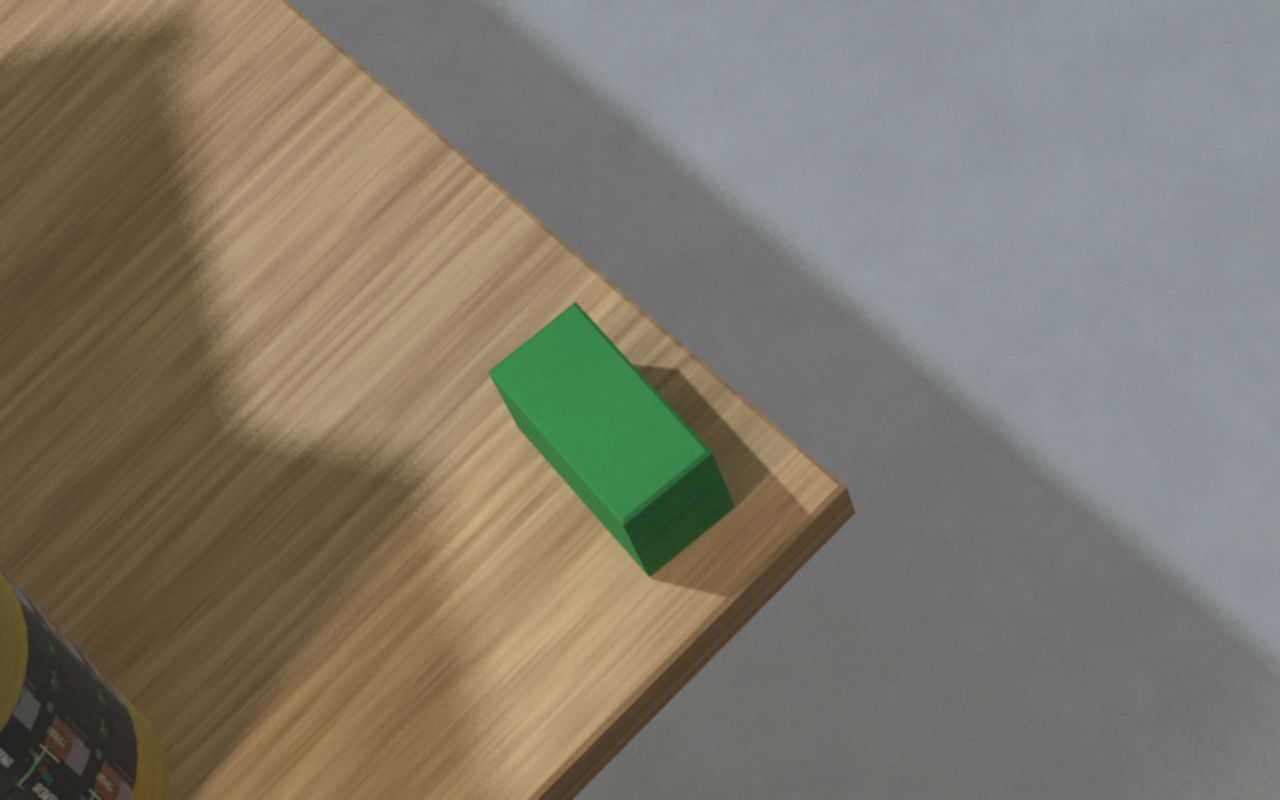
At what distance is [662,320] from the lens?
7.404ft

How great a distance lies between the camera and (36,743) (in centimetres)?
115.5

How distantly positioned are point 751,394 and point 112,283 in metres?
0.907

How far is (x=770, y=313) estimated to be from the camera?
88.43 inches

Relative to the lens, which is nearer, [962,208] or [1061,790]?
[1061,790]

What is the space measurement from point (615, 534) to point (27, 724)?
0.755 ft

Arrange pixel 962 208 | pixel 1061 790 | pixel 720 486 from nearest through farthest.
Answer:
pixel 720 486
pixel 1061 790
pixel 962 208

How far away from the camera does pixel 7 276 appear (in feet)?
4.494

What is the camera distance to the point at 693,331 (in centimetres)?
225.0

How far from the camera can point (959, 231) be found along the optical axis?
224.5 cm

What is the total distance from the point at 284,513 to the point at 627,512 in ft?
0.486

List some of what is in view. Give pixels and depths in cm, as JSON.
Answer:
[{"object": "block", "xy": [613, 439], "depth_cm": 124.2}]

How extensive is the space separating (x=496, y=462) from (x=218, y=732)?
0.137m

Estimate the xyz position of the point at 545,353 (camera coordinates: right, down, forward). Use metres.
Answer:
(-0.032, -0.016, 1.258)

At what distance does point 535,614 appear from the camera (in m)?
1.282

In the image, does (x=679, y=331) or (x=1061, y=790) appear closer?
(x=1061, y=790)

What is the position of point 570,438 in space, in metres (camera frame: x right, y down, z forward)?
(-0.024, 0.013, 1.245)

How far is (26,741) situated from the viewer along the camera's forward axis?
1.148 meters
